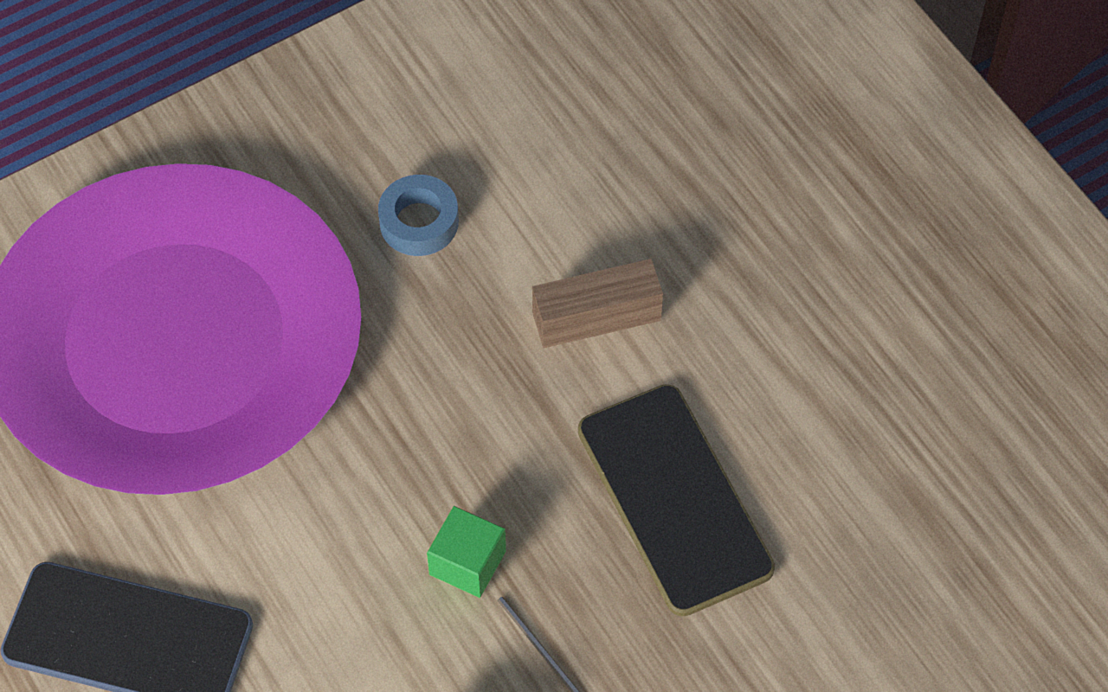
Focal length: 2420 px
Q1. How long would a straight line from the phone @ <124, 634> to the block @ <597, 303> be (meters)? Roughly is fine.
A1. Approximately 0.4 m.

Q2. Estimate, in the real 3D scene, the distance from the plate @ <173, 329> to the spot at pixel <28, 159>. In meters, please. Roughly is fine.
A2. It's about 0.9 m.

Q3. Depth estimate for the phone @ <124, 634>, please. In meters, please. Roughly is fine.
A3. Approximately 1.5 m.

